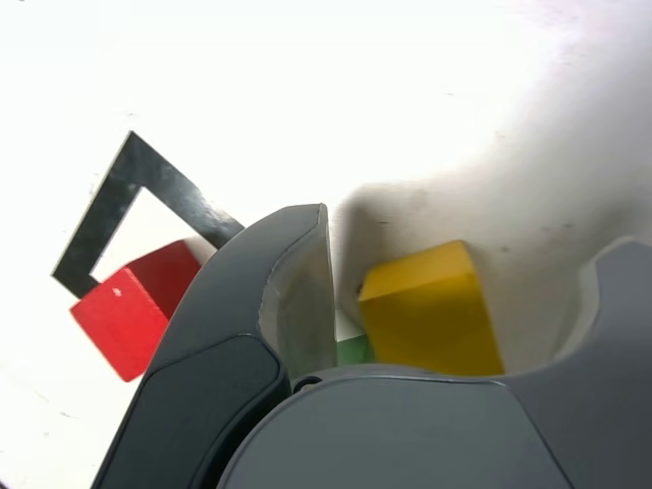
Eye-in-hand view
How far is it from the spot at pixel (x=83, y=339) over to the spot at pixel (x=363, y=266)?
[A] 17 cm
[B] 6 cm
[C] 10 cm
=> [A] 17 cm
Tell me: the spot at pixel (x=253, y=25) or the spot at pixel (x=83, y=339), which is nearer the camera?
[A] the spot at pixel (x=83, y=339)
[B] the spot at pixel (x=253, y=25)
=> [B] the spot at pixel (x=253, y=25)
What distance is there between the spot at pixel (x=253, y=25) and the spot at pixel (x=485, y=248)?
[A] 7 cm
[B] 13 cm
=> [B] 13 cm
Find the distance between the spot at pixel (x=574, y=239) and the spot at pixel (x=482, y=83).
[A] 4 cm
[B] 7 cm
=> [B] 7 cm
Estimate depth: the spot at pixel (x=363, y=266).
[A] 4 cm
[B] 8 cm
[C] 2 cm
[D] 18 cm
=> [D] 18 cm
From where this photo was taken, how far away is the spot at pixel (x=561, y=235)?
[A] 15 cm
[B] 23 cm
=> [A] 15 cm
